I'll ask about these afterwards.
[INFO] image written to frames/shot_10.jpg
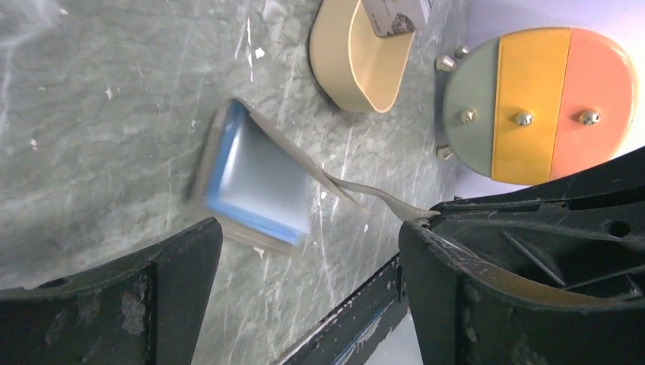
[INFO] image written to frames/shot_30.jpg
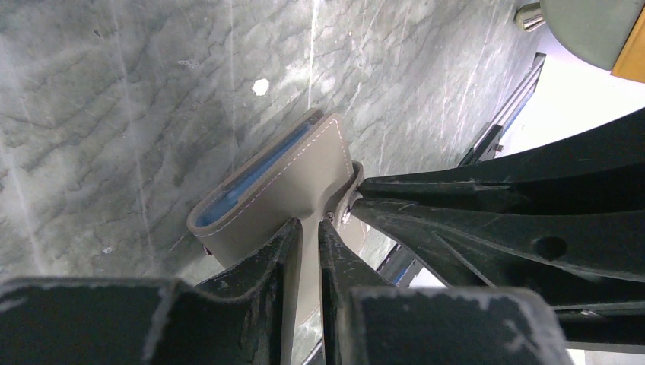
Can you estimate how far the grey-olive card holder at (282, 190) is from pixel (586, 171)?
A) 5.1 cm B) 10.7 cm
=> B
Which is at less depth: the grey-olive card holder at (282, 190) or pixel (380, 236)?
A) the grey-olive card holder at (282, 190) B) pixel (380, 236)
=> A
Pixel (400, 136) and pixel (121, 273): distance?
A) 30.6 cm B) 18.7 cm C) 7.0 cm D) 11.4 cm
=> B
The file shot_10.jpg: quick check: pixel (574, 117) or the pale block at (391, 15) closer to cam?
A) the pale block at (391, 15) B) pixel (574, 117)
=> A
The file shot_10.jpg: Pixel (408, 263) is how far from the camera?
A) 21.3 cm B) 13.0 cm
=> B
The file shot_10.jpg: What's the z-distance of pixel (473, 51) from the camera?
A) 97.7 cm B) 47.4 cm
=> B
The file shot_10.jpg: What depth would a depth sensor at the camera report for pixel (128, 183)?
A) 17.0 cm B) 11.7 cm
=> A
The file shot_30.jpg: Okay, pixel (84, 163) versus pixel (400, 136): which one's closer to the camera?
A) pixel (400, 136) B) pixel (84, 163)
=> B
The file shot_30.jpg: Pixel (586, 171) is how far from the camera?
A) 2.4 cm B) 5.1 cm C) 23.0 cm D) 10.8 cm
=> D
